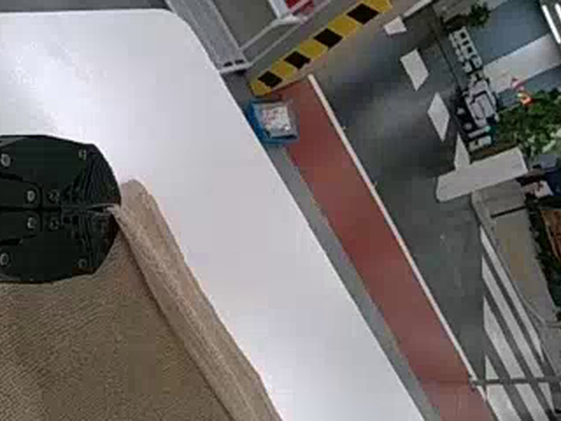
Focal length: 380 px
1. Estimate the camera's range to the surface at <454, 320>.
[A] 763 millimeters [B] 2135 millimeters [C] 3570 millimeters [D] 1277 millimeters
C
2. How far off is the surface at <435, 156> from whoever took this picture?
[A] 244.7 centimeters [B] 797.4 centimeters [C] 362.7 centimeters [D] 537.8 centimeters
D
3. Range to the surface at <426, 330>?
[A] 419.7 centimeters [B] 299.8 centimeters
B
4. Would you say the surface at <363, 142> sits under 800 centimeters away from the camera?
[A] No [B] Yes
B
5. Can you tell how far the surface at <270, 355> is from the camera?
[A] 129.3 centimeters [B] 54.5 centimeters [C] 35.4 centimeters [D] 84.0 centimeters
C
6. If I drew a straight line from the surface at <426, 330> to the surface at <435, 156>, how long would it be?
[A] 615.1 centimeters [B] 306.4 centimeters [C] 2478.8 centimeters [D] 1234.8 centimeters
B
